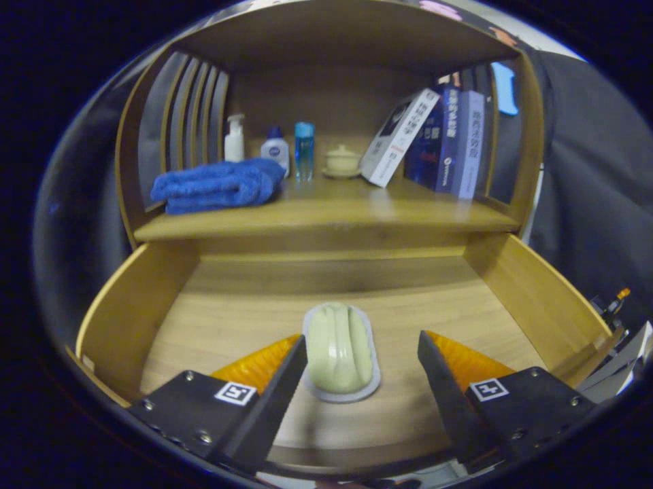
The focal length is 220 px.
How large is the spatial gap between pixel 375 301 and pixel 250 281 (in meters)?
0.18

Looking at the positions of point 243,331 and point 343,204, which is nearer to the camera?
point 243,331

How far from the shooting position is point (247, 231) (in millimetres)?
217

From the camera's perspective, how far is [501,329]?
7.96 inches

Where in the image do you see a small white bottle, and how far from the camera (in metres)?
[276,149], 0.423 metres

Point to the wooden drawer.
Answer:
(128,305)

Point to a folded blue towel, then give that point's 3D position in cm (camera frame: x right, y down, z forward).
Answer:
(217,185), at (-13.5, -8.1, 24.0)

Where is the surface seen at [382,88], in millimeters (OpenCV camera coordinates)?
(113, -447, 407)

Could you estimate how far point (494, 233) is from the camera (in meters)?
0.27

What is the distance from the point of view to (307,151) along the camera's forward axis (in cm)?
41.8

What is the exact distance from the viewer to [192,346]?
198 millimetres

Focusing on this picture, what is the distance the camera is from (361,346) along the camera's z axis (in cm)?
19.1

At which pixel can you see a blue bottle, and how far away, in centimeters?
(304,149), 41.3 centimeters

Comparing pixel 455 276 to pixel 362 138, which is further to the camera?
pixel 362 138

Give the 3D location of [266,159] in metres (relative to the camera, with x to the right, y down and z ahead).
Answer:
(-0.102, -0.158, 0.335)

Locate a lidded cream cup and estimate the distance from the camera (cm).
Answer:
(342, 161), 41.0 cm

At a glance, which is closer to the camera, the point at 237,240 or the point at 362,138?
the point at 237,240

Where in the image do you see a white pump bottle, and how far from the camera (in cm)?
(235, 139), 39.8 cm

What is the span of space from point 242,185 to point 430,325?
0.973 ft

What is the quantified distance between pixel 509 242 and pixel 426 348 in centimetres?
24.3

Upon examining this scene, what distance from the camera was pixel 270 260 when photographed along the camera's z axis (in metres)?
0.36

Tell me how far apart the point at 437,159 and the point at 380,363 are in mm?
387

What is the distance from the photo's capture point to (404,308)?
0.26m
